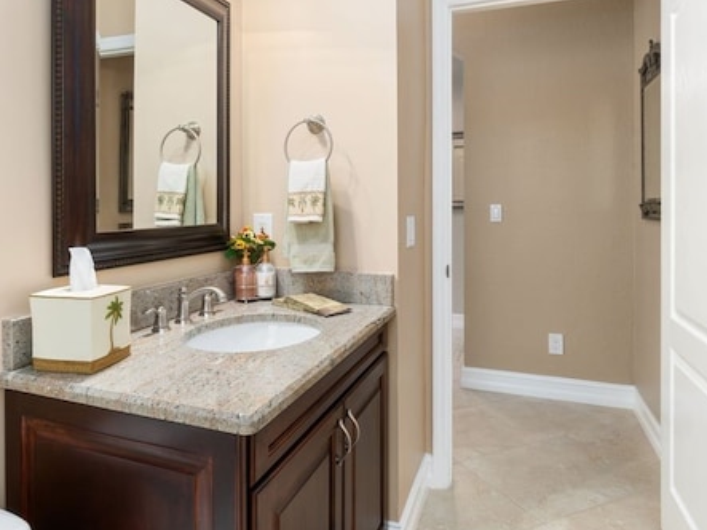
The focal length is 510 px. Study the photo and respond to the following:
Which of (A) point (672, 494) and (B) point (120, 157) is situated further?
(A) point (672, 494)

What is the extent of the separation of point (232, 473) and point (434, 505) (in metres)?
1.45

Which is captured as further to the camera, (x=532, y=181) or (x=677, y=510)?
(x=532, y=181)

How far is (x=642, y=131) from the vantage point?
272cm

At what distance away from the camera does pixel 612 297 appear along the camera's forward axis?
3073mm

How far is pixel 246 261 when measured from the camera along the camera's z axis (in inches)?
69.6

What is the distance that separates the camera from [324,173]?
1675 millimetres

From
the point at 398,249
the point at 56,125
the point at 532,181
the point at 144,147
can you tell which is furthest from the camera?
the point at 532,181

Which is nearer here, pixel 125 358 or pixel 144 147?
pixel 125 358

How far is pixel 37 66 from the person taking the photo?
108 centimetres

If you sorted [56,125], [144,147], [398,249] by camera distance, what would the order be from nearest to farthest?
1. [56,125]
2. [144,147]
3. [398,249]

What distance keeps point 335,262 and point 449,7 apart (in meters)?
1.19

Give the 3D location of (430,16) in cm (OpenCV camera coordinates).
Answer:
(32, -104, 207)

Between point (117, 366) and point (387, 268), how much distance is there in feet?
3.02

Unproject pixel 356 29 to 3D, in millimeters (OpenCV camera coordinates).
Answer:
(9, -806, 1683)

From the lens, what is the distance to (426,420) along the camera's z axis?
223 centimetres

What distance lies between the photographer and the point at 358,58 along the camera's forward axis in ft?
5.54

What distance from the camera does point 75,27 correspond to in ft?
3.73

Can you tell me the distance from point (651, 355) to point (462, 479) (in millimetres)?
1178

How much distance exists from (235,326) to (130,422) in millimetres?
599

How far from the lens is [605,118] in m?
2.96

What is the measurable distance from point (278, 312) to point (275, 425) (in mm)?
629

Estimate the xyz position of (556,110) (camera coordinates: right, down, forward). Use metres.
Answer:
(1.21, -0.93, 3.04)
